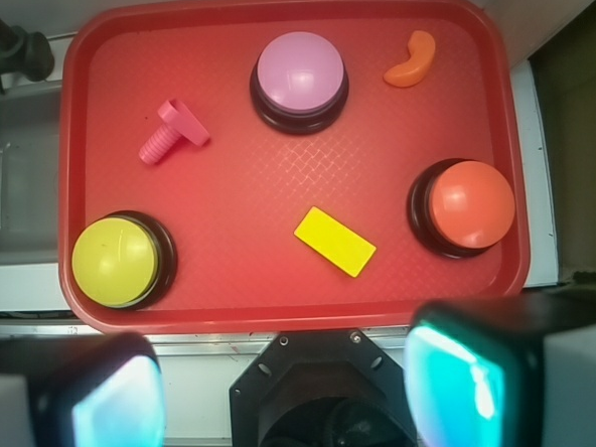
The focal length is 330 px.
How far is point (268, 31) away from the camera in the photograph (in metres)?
0.31

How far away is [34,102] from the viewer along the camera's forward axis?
1.006ft

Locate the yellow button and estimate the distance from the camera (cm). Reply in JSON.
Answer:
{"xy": [120, 261], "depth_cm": 25.0}

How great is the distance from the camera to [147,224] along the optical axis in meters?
0.27

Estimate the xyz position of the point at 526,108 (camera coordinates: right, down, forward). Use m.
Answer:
(0.224, -0.113, 0.317)

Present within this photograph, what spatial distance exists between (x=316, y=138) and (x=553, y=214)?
0.24m

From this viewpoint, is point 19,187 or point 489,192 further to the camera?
point 19,187

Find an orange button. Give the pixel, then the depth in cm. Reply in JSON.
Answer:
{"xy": [468, 203], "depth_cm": 25.9}

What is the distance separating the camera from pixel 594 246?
27.5 cm

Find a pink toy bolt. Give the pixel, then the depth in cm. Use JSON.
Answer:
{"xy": [173, 131], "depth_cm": 27.3}

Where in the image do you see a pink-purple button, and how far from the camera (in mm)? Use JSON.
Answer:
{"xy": [300, 78], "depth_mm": 264}

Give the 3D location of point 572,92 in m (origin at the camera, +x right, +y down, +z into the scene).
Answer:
(0.252, -0.121, 0.287)

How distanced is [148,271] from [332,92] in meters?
0.20

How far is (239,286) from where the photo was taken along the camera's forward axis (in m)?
0.28

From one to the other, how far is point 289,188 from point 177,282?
0.13 meters

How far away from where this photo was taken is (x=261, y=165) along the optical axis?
294mm

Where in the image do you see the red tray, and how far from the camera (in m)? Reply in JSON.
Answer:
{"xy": [235, 214], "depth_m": 0.290}

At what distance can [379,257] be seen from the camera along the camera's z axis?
290 mm

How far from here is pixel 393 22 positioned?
31.0 centimetres

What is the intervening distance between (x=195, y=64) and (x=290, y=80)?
10.2cm
